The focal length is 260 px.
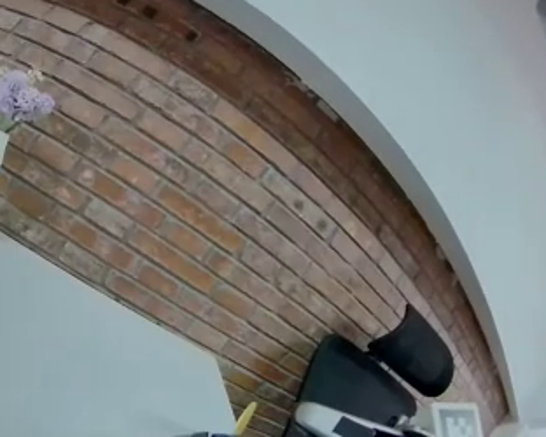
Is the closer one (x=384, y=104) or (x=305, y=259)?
(x=384, y=104)

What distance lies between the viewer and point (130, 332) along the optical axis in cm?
45.6

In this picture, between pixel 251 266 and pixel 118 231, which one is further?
pixel 251 266

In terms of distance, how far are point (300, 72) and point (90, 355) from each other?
73.4cm

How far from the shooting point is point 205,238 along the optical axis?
24.68 inches

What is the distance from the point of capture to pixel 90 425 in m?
0.190

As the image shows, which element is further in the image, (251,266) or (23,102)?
(251,266)

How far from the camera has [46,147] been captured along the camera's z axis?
491mm

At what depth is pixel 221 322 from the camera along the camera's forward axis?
64.4cm

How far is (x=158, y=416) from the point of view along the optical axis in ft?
0.937

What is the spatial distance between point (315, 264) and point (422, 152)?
1.318ft

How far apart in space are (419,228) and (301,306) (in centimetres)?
48.4

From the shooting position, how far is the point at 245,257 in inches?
26.17

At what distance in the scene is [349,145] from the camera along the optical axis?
76.7 centimetres

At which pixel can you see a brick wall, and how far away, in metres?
(230, 154), 0.648 metres

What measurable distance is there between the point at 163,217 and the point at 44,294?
0.311m

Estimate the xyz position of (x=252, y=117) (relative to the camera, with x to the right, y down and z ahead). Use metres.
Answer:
(-0.043, -0.246, 0.668)

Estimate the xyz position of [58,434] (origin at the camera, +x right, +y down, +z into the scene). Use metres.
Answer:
(-0.216, 0.211, 0.150)
